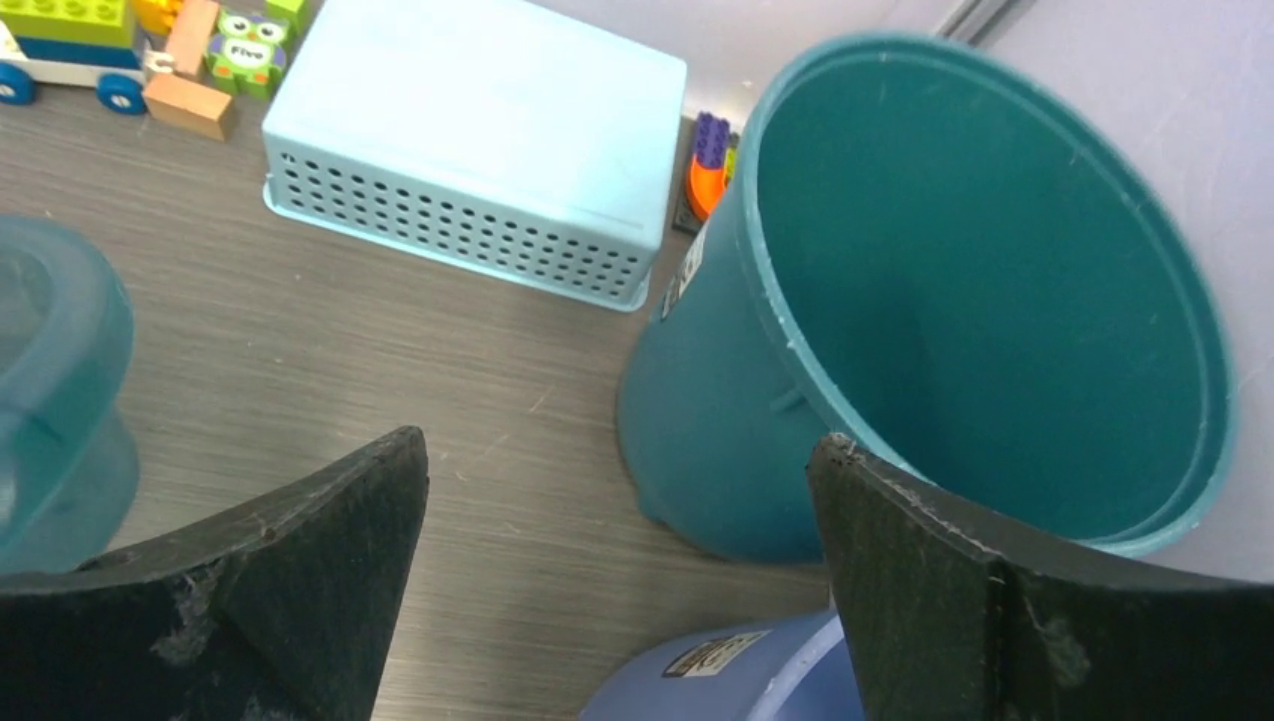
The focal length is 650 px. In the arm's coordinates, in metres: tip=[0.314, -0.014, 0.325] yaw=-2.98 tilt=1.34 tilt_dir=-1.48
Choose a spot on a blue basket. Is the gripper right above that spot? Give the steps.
Blue basket: pixel (483, 137)
Spot straight below the gripper: (475, 598)
Error right in the image: about -0.033 m
Error up in the image: about 0.286 m
Image right, in the arm's axes = (cos(yaw), sin(yaw)) = (cos(-2.98), sin(-2.98)) = (-0.987, -0.161)
Image up, in the arm's axes = (-sin(yaw), cos(yaw)) = (0.161, -0.987)
Move = error right * image right + error up * image up = -0.033 * (-0.987, -0.161) + 0.286 * (0.161, -0.987) = (0.079, -0.277) m
Target = tip + move = (0.314, -0.014) + (0.079, -0.277) = (0.393, -0.291) m
Distance to move = sqrt(0.079^2 + (-0.277)^2) = 0.288 m
Lined up (within 0.02 m)? 0.288 >= 0.02, so no
